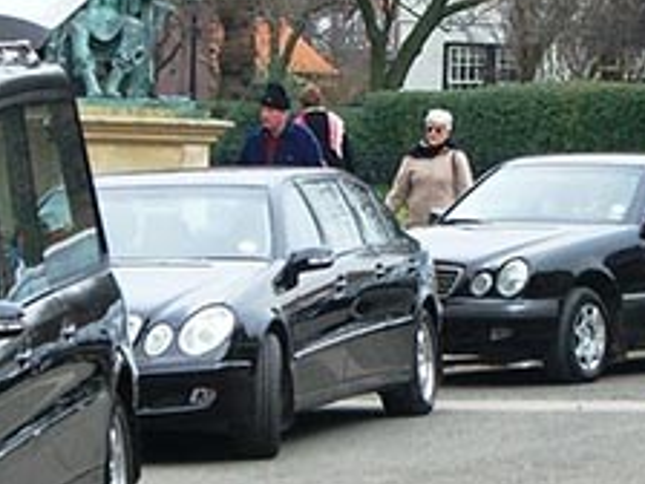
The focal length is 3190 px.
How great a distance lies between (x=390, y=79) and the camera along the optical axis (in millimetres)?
64251

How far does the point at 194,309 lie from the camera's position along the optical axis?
16.1 m

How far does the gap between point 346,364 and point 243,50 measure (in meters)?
46.7

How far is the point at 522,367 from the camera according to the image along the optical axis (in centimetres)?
2226

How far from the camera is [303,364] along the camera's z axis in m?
16.8

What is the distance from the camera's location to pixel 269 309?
53.5 ft

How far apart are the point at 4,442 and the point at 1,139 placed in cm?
144

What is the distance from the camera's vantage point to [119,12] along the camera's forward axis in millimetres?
28785

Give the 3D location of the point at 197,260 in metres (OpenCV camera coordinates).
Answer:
(-0.67, 0.10, 17.08)

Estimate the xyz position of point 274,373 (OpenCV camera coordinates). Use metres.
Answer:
(-0.24, 0.66, 16.13)

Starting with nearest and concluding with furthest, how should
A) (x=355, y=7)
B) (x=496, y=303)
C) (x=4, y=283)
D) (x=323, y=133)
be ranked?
(x=4, y=283)
(x=496, y=303)
(x=323, y=133)
(x=355, y=7)

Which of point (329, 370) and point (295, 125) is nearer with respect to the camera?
point (329, 370)

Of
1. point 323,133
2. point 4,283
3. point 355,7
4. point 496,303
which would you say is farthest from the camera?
point 355,7

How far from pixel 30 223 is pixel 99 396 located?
0.75m

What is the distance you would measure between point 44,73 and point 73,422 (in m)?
1.68

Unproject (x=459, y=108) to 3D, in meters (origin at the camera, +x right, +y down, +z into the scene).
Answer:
(2.25, -2.20, 52.60)

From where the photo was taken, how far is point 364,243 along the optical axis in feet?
59.6

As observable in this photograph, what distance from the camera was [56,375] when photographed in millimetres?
11787

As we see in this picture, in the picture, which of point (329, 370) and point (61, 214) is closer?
point (61, 214)

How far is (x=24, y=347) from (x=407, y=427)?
6726mm

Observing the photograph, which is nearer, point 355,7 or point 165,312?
point 165,312

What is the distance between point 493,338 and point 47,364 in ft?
29.0

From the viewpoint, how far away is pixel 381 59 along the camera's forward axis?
64385 mm
